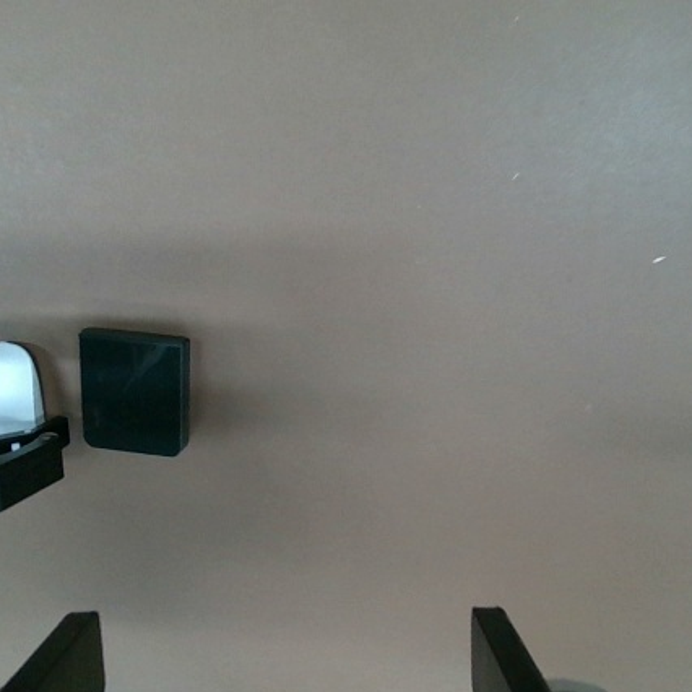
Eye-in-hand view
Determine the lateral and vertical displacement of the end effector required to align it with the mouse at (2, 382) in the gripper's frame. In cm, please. Left by 20.5 cm, up by 3.7 cm.
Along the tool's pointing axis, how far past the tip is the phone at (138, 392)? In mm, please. Around 260 mm.
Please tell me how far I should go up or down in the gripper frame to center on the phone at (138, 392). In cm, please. Up by 3.0 cm.
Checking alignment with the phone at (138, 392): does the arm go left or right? Left.
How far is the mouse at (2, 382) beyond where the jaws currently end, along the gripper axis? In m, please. Around 0.261 m.
